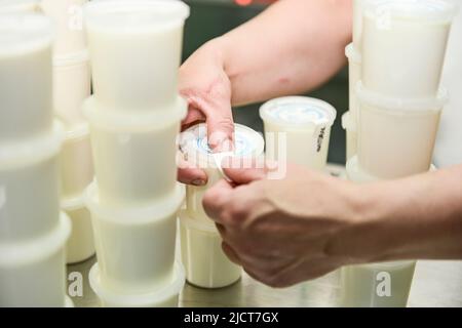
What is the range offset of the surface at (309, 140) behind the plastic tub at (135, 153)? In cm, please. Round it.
The surface at (309, 140) is 29 cm farther back.
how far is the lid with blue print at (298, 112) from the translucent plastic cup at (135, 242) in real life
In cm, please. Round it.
Just about 38 cm.
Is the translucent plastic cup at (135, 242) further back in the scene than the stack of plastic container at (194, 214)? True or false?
false
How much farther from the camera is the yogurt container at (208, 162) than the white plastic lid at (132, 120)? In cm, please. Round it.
Looks like 16 cm.
